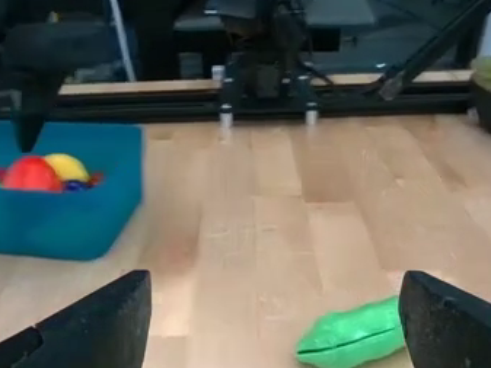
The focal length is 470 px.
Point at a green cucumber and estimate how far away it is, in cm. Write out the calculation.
Location: (351, 336)
Edge pixels: (342, 310), (358, 365)
Size in pixels = √((358 − 342)² + (365 − 310)²) = 57 px
Real size ≈ 3.1 cm
Depth = focal length × real size / size in pixels = 470 × 3.1 / 57 = 25.6 cm
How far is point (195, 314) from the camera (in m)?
0.32
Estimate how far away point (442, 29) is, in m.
0.56
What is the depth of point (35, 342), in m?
0.07
